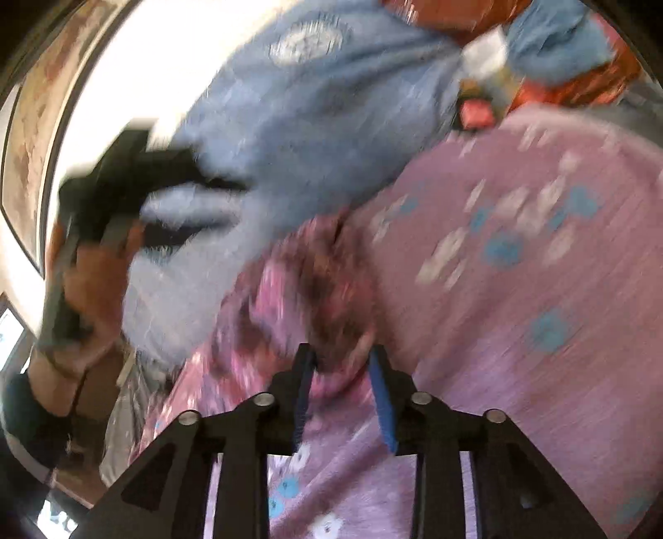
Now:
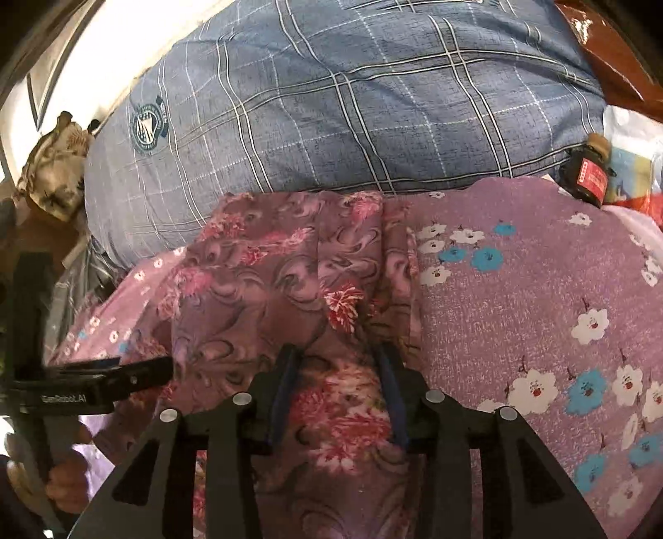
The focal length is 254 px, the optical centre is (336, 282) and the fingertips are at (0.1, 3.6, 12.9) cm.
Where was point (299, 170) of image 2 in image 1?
[281, 224]
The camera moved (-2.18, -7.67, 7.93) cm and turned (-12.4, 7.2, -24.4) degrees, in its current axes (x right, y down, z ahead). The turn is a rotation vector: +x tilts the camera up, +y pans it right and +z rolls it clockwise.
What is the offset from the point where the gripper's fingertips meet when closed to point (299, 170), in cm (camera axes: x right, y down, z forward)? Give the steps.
Same point in image 1: (281, 224)
Lens distortion: too large to triangulate
Depth by eye ≈ 30.8 cm
Right of the camera ≈ -4.8 cm
Down from the camera ≈ -14.7 cm
Offset = (right, down, depth) − fingertips = (-4.8, -14.7, 30.8) − (0.1, 3.6, 12.9) = (-4.9, -18.3, 17.9) cm
Would the fingertips close on that exact spot? no
